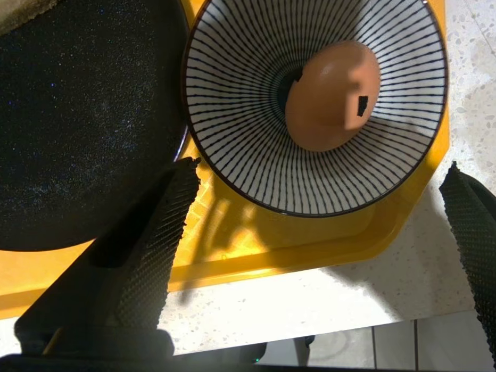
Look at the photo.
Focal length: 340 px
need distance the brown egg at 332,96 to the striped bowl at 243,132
About 49 millimeters.

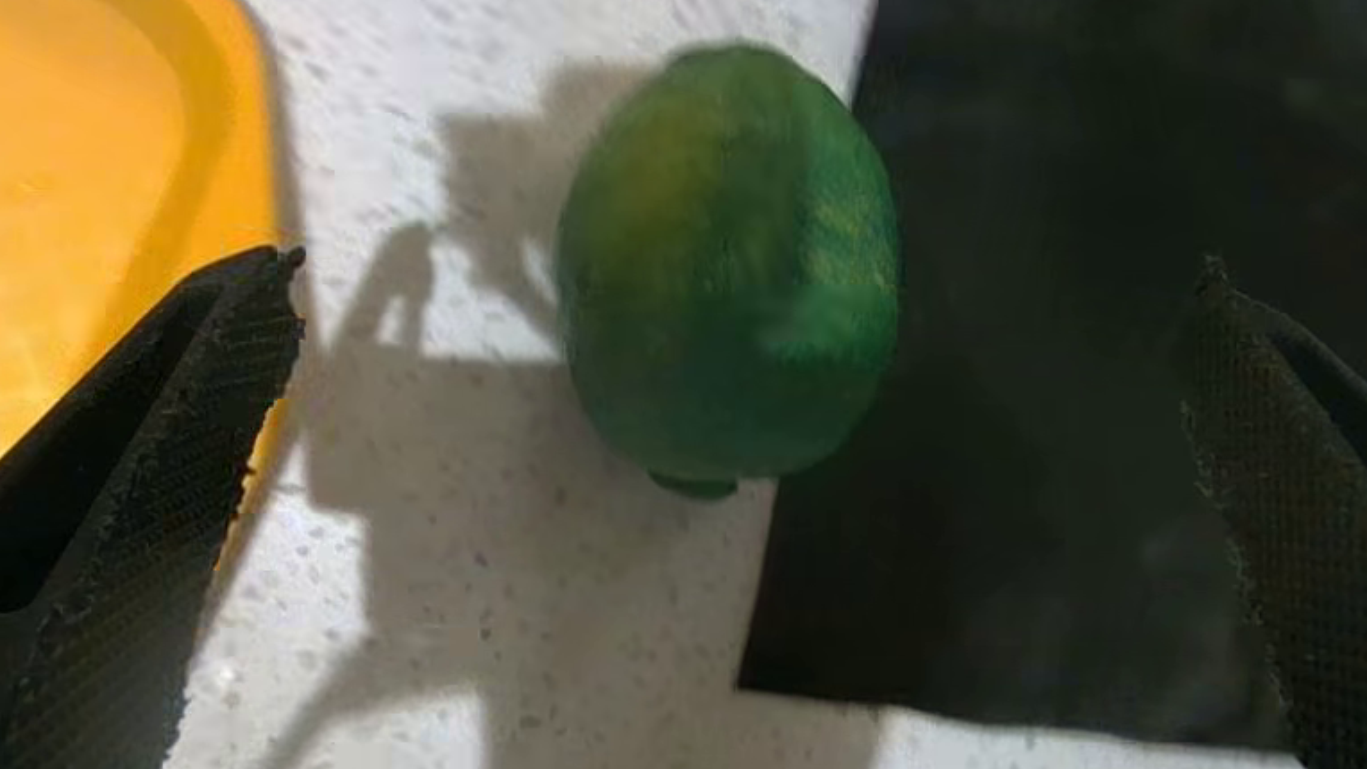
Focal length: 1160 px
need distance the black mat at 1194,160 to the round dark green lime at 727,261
About 165 millimeters.

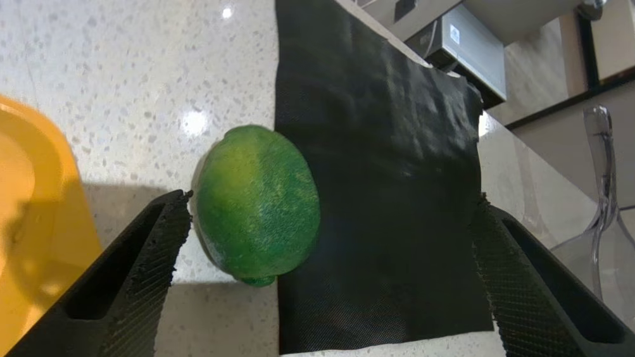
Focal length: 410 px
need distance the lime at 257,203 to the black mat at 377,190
About 164 millimeters.

